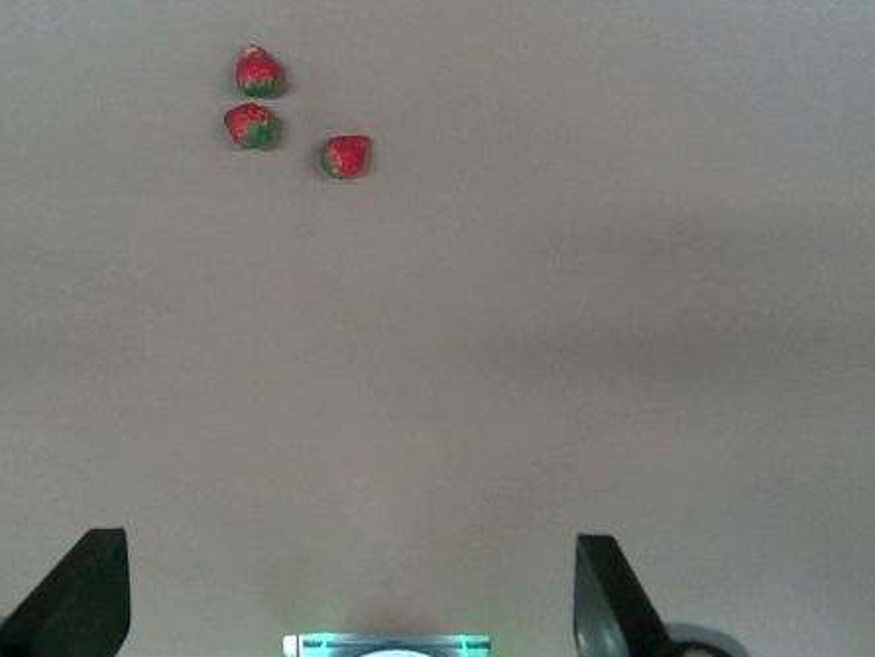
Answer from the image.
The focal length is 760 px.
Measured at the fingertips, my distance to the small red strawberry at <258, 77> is 43.9 cm.
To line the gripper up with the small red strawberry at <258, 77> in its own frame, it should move 9.4 cm to the left and 15.4 cm up.
